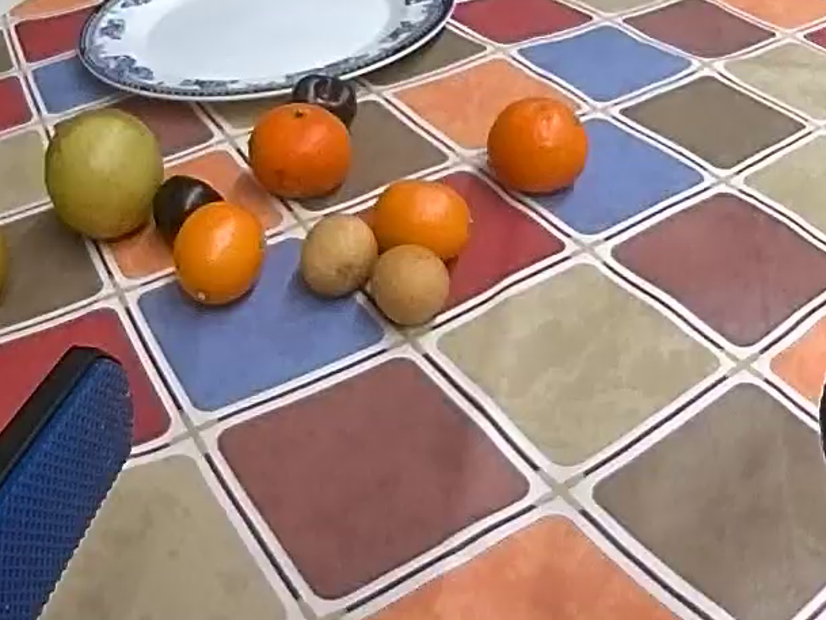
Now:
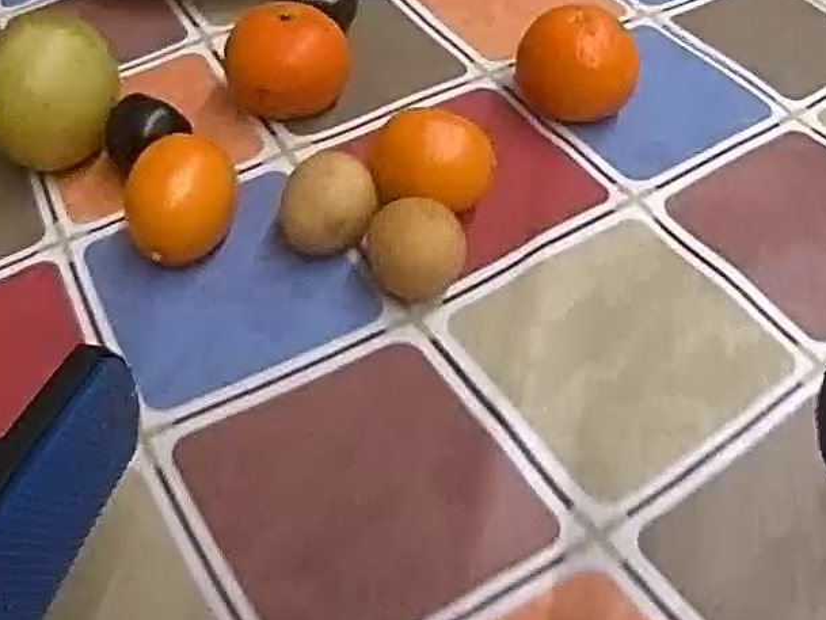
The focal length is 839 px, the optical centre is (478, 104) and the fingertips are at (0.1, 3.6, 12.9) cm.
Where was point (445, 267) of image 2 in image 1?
[434, 298]
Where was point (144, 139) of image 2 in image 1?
[186, 210]
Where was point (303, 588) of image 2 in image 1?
[325, 538]
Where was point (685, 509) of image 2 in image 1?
[630, 470]
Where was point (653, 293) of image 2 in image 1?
[602, 318]
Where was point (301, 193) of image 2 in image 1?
[317, 247]
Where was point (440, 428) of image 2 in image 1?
[433, 418]
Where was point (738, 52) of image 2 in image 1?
[677, 133]
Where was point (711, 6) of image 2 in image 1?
[655, 99]
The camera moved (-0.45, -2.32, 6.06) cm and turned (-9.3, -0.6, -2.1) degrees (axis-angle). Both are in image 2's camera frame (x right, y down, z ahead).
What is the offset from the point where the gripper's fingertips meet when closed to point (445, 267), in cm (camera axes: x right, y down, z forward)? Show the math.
Same point in image 1: (434, 298)
Lens distortion: small
With the camera's turn undone = (434, 298) rotated by (9.3, 0.6, 2.1) degrees = (439, 157)
Disparity in y = 157 − 267 = -110 px
Pixels from centre = 157 − 104 = 53 px
Depth = (focal length × move down − pixels from centre × move ahead) ÷ disparity = (839 × (-2.32) − 53 × 6.06) ÷ (-110) = (-1946.48 − 321.18) ÷ (-110) = -2267.66 ÷ (-110) = 20.6 cm
Right of the camera = (x − centre x) × depth ÷ focal length = (445 − 478) × 20.6 ÷ 839 = -0.8 cm
Down from the camera = (y − centre y) × depth ÷ focal length = (267 − 104) × 20.6 ÷ 839 = 4.0 cm
From the fingertips = (right, down, depth) − fingertips = (-0.8, 4.0, 20.6) − (0.1, 3.6, 12.9) = (-0.9, 0.4, 7.7) cm
Would closing now pinch that exact spot? no
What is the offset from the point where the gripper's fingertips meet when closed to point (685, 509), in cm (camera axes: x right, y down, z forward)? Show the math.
Same point in image 1: (630, 470)
Lens distortion: noticeable, but triangulation still works here
With the camera's turn undone = (630, 470) rotated by (9.3, 0.6, 2.1) degrees = (620, 323)
Disparity in y = 323 − 509 = -186 px
Pixels from centre = 323 − 104 = 219 px
Depth = (focal length × move down − pixels from centre × move ahead) ÷ disparity = (839 × (-2.32) − 219 × 6.06) ÷ (-186) = (-1946.48 − 1327.14) ÷ (-186) = -3273.62 ÷ (-186) = 17.6 cm
Right of the camera ≈ 4.9 cm
Down from the camera ≈ 9.5 cm
From the fingertips = (right, down, depth) − fingertips = (4.9, 9.5, 17.6) − (0.1, 3.6, 12.9) = (4.8, 5.9, 4.7) cm
Would closing now pinch that exact spot? no
